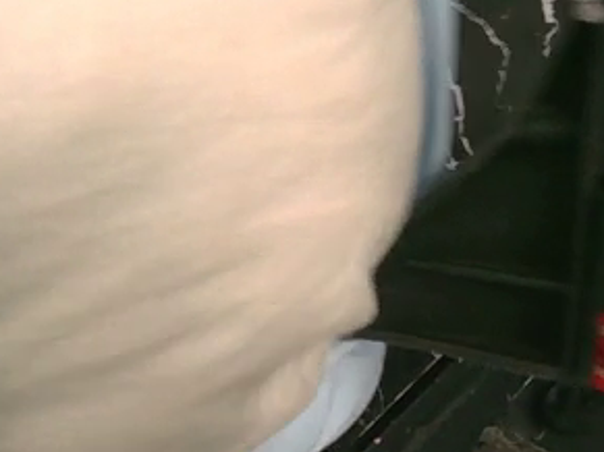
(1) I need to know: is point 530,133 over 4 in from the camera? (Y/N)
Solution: Y
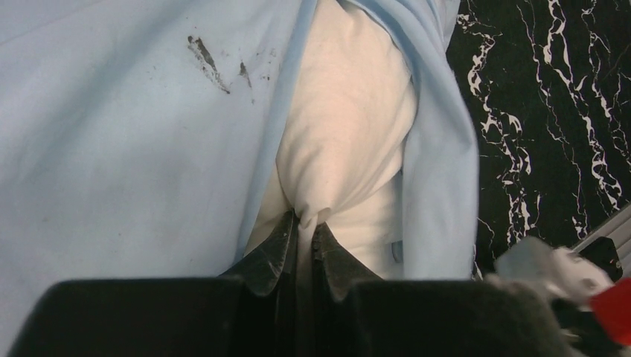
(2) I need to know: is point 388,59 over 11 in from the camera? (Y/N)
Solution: N
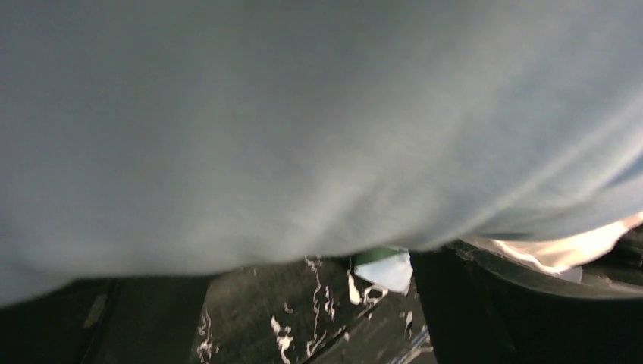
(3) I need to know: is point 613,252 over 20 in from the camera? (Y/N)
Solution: N
